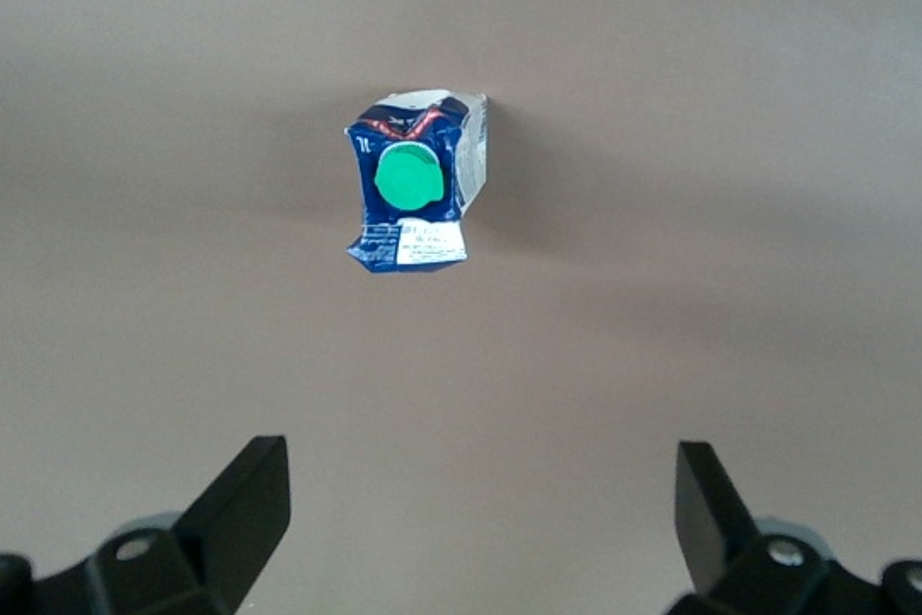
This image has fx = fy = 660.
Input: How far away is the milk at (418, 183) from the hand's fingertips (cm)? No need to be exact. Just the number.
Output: 19
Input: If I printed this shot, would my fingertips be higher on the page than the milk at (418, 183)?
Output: no
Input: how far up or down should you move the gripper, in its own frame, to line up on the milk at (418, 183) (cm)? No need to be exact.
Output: 6 up
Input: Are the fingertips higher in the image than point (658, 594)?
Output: yes
